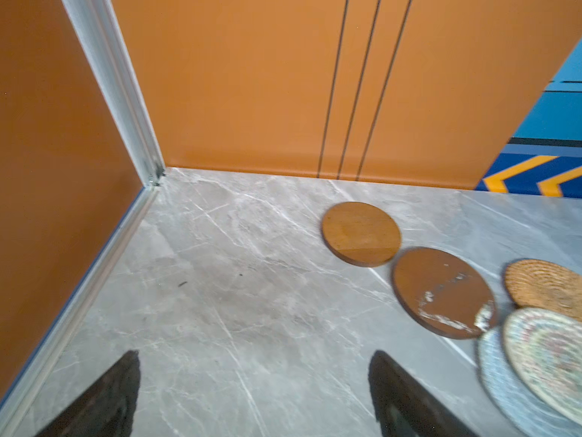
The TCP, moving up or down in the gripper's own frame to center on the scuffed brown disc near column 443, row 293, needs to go 11.8 cm down.
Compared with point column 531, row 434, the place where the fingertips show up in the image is higher.
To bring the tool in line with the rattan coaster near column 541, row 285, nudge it right.
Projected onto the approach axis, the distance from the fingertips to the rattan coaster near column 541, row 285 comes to 17.8 cm.
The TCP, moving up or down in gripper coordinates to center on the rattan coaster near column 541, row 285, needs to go 11.5 cm down.
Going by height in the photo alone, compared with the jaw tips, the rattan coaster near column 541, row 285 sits higher.
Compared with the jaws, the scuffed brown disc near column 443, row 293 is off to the right.
